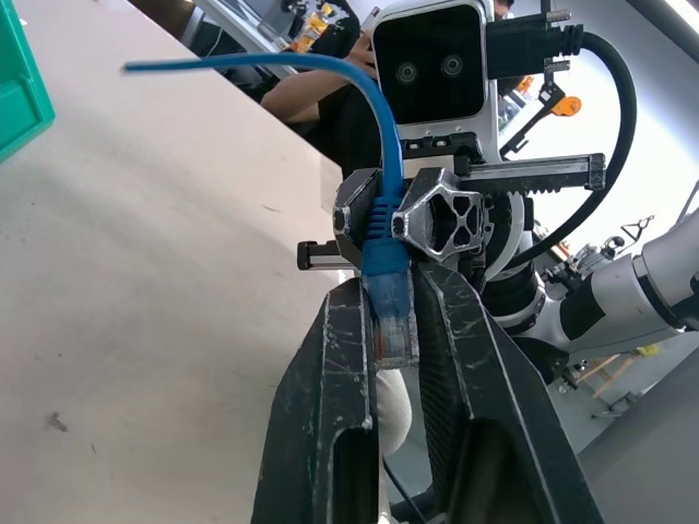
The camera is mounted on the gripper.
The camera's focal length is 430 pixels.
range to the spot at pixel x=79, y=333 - 19.6 cm
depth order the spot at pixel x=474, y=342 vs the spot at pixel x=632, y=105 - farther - The spot at pixel x=632, y=105
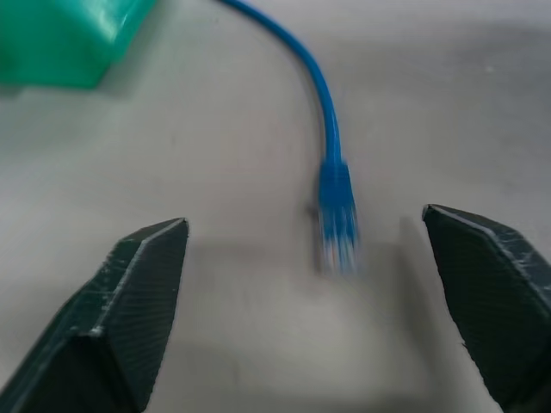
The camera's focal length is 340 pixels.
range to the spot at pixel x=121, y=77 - 15.4 cm
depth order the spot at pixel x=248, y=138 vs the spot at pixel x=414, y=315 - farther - The spot at pixel x=248, y=138
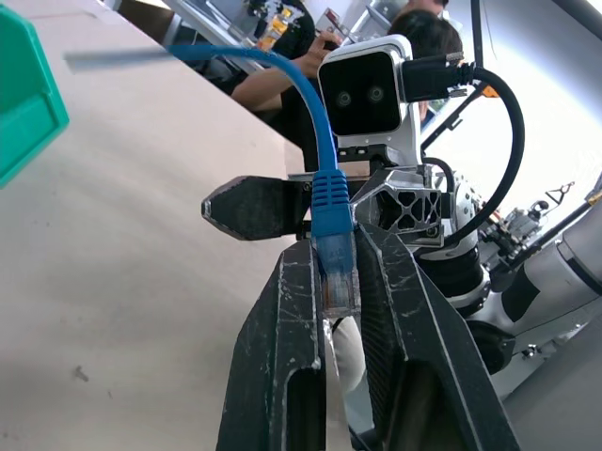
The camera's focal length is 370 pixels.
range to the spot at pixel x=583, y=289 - 27.6 cm
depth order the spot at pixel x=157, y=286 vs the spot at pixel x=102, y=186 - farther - The spot at pixel x=102, y=186
